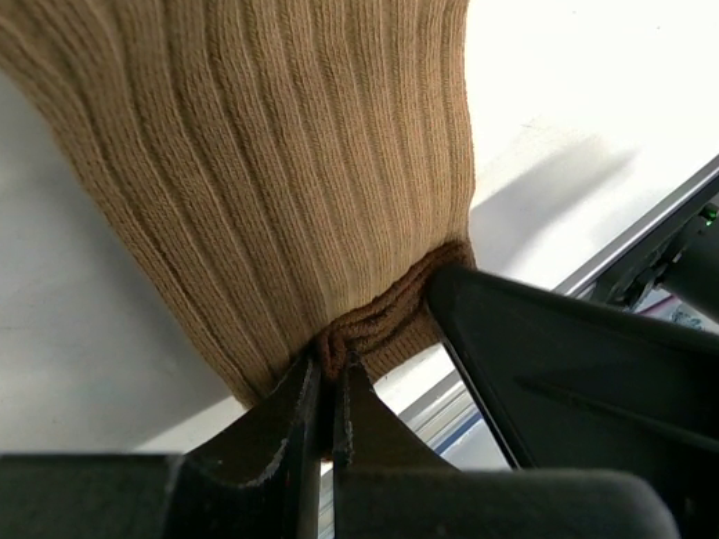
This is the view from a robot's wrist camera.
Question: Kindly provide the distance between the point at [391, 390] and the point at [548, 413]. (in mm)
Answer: Best guess: 91 millimetres.

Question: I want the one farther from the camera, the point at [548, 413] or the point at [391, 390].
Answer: I'd go with the point at [391, 390].

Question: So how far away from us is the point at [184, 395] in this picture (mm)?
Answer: It's roughly 127 millimetres from the lens.

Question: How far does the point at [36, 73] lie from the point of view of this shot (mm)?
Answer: 67 millimetres from the camera.

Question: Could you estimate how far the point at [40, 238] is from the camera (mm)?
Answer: It's 80 millimetres away.

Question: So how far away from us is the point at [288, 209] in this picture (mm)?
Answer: It's about 109 millimetres away.

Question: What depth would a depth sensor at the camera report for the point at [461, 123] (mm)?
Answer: Roughly 128 millimetres.

